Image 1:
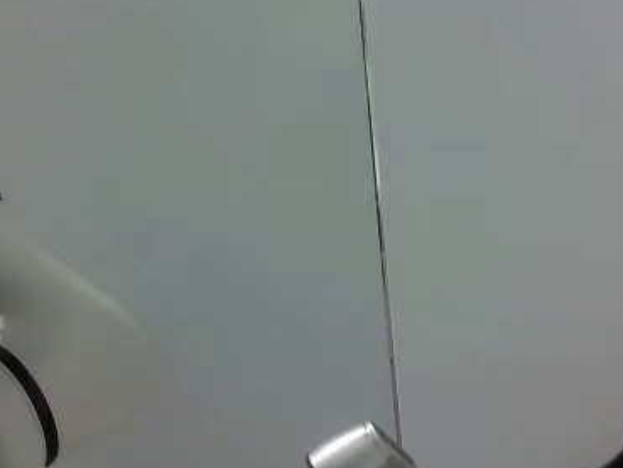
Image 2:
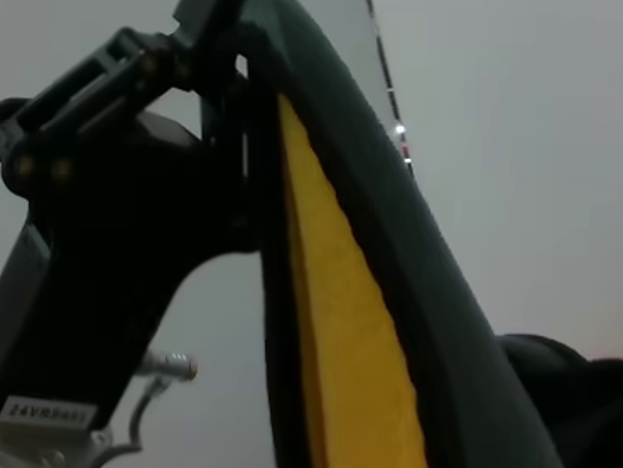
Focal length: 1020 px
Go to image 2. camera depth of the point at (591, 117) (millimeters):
680
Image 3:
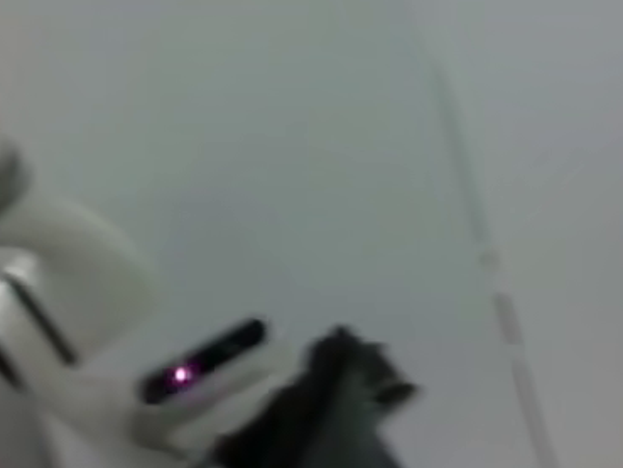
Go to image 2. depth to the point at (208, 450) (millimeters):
802
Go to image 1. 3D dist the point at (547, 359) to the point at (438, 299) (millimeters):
102
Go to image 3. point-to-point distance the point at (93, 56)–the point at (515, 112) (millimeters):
335
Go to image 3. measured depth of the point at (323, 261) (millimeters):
816
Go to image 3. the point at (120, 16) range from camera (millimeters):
783
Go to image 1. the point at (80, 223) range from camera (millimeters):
884
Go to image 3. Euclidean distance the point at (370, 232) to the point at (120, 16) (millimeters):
259
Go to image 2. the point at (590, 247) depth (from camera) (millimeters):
700
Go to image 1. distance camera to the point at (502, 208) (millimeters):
880
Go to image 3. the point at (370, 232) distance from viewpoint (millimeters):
816
